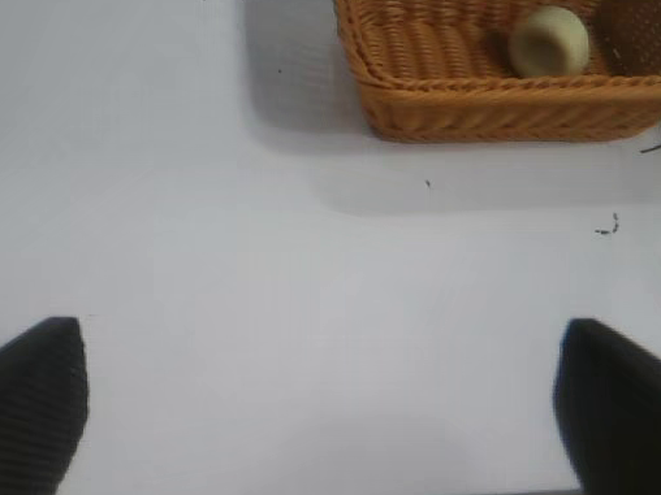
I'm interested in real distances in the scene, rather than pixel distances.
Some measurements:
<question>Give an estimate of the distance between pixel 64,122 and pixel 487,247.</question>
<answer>10.7 inches.</answer>
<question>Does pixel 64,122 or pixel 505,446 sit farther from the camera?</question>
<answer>Pixel 64,122.</answer>
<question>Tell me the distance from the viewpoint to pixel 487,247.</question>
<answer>15.8 inches.</answer>
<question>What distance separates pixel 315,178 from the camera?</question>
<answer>16.3 inches.</answer>
